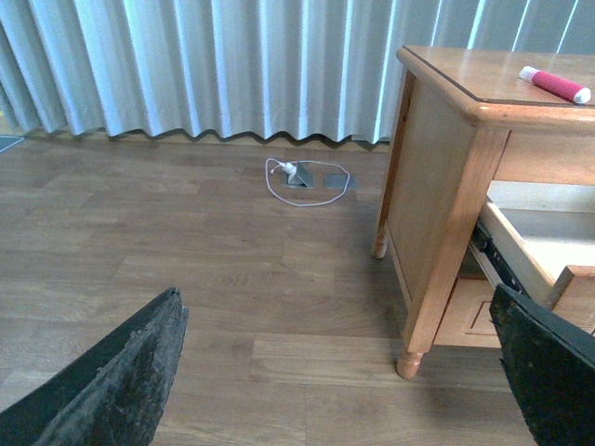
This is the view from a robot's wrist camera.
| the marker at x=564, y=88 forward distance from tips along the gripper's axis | 13.4 in |
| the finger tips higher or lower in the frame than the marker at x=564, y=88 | Lower |
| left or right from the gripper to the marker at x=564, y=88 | Right |
